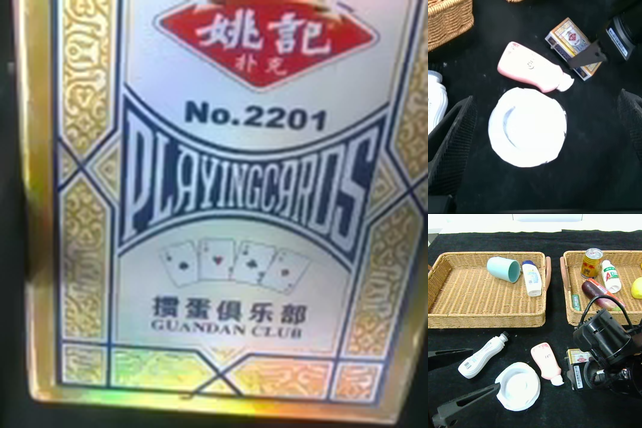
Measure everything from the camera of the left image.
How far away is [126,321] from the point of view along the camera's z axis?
0.119 meters

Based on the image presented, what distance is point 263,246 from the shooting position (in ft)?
0.365

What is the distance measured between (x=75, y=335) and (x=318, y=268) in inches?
1.52

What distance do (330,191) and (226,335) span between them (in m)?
0.029

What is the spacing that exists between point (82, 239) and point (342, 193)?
37 mm

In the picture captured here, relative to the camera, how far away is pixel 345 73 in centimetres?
9.8

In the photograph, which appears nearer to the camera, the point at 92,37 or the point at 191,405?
the point at 92,37

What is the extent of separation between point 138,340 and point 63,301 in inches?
0.52

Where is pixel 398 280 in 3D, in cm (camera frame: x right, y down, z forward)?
(2.6, 1.0, 11.5)

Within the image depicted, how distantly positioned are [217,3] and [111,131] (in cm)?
2.2

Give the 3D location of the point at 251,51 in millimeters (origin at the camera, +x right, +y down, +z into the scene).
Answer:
(4, -20, 96)

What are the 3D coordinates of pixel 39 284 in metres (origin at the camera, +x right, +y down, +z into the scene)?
(-0.026, 0.010, 0.115)

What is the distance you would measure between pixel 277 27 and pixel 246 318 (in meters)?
0.045

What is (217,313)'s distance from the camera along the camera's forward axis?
118mm

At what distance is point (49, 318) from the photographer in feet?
0.388

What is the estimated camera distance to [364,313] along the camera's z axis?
0.118m

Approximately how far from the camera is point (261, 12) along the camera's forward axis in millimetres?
94

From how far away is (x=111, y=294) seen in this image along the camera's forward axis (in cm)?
11.6

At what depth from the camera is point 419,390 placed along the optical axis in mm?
147
